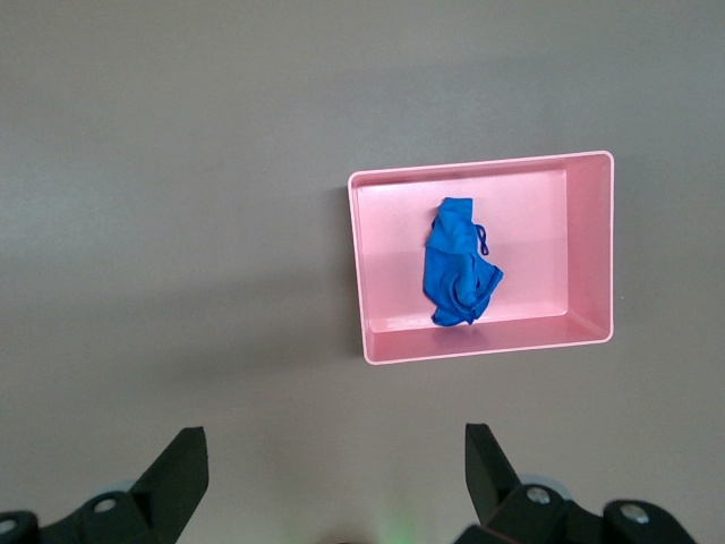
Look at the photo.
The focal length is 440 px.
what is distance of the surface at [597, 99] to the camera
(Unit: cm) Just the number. 60.3
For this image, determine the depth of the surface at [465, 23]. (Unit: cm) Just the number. 58.3
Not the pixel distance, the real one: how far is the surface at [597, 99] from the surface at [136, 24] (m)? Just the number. 0.632
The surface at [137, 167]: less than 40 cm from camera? nope
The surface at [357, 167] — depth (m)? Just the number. 0.612
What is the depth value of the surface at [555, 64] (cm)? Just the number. 59.4
